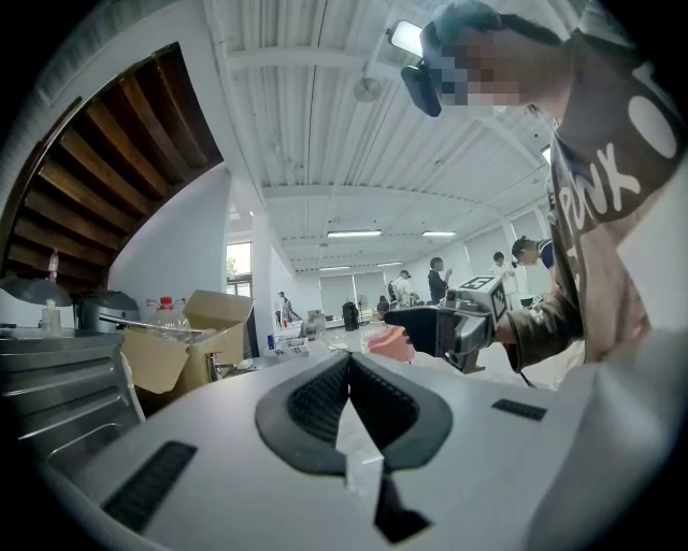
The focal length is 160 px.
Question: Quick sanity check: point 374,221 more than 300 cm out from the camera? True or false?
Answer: true

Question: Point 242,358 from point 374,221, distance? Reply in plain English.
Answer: The straight-line distance between point 242,358 and point 374,221 is 360 cm.

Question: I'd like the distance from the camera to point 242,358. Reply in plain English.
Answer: In this image, the depth of point 242,358 is roughly 98 cm.

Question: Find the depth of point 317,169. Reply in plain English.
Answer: Point 317,169 lies at roughly 198 cm from the camera.

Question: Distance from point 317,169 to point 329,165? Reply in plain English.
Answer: Point 329,165 and point 317,169 sit about 18 cm from each other.

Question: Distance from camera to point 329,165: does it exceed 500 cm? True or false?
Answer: false

